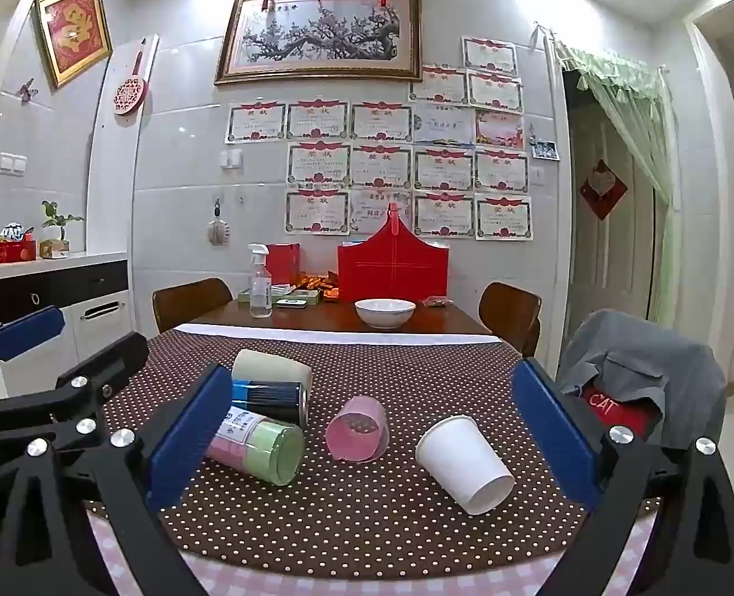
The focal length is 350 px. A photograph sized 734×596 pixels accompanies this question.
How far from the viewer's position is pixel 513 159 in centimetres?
139.7

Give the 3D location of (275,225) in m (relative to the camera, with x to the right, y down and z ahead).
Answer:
(-0.397, -0.307, 1.459)

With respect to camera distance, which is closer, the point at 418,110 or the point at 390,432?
the point at 390,432

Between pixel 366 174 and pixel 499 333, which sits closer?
pixel 499 333

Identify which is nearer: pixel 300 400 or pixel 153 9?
pixel 300 400

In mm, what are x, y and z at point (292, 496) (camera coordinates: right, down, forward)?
(-72, 196, 300)

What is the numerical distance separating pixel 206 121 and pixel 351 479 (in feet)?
5.349

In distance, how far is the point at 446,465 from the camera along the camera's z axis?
29.7cm

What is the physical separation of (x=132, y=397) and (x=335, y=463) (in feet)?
1.106

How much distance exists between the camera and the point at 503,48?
4.262ft

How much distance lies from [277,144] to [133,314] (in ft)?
3.697

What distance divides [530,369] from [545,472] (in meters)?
0.302

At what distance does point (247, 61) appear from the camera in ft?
4.324

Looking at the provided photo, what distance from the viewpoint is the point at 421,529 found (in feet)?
0.848

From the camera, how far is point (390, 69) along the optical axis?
1324mm

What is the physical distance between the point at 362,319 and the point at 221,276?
0.853 metres

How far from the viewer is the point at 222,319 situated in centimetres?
94.8

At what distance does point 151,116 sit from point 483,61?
1.676 meters

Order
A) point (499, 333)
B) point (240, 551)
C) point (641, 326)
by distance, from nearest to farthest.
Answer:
1. point (240, 551)
2. point (641, 326)
3. point (499, 333)

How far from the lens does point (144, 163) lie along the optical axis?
1.410m

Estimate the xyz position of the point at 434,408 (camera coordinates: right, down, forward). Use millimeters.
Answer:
(98, 163, 494)

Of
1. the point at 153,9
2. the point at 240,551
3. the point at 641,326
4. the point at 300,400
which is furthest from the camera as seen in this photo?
the point at 153,9

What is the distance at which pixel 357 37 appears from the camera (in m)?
1.297
